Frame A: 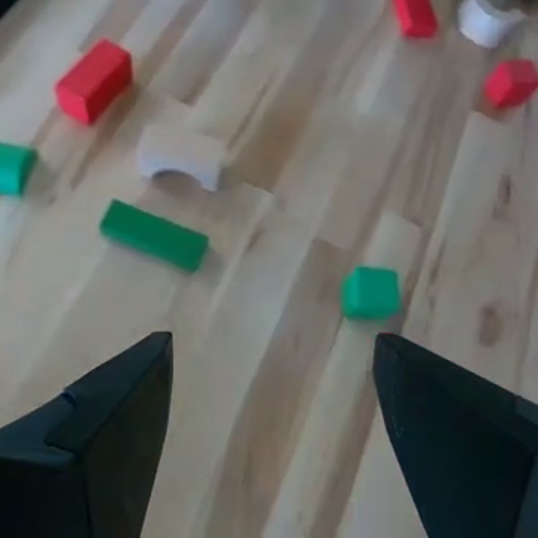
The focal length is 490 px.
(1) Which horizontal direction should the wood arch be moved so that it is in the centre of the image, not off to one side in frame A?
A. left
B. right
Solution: B. right
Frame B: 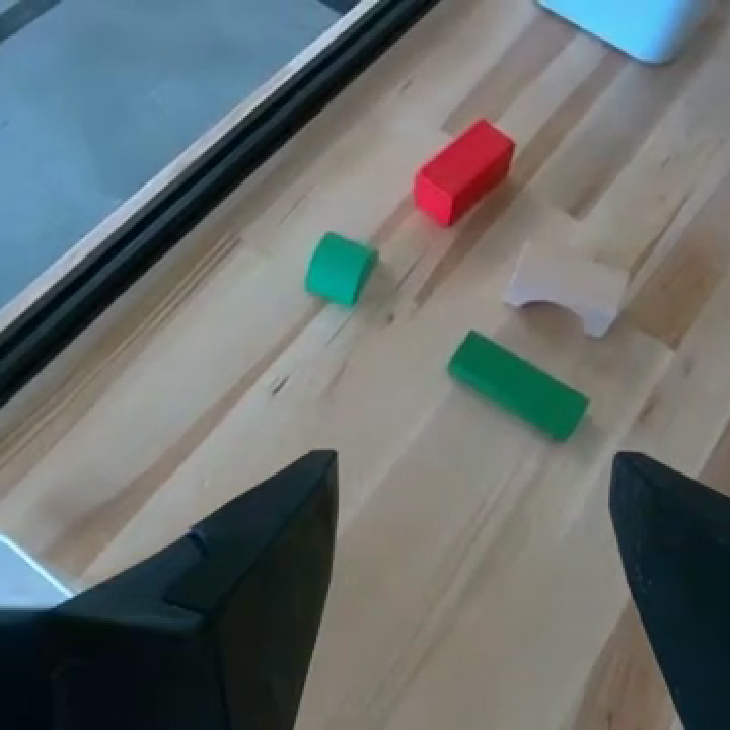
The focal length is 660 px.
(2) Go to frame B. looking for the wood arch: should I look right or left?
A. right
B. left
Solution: A. right
